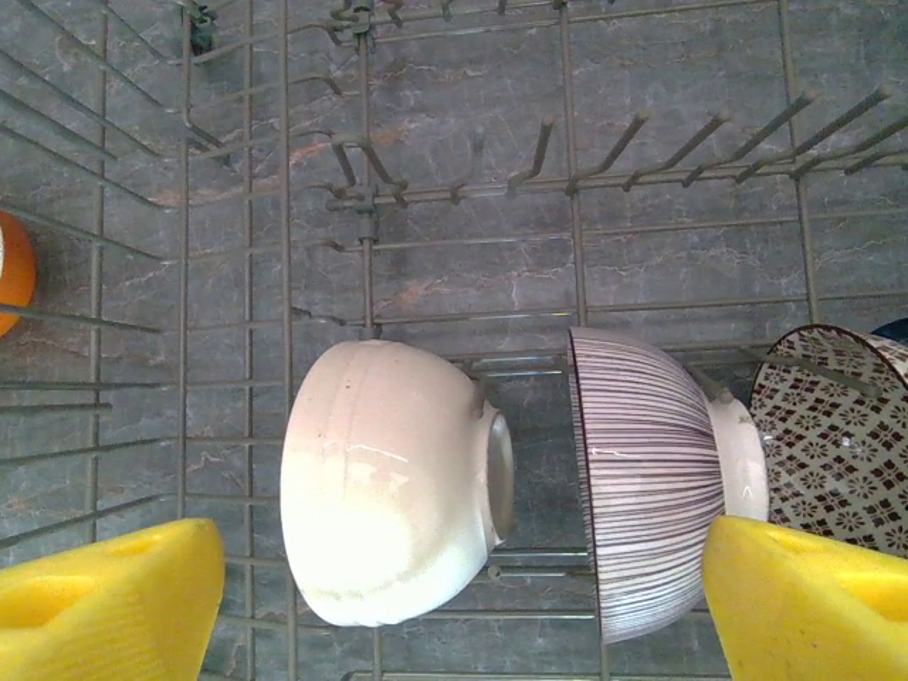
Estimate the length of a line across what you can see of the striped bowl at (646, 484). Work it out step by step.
True size ≈ 8.3 cm
Opposite edges: (661, 350), (684, 613)
Size in pixels = √((684 − 661)² + (613 − 350)²) = 264 px
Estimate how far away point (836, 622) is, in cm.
6.2
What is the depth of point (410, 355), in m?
0.219
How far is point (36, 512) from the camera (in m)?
0.332
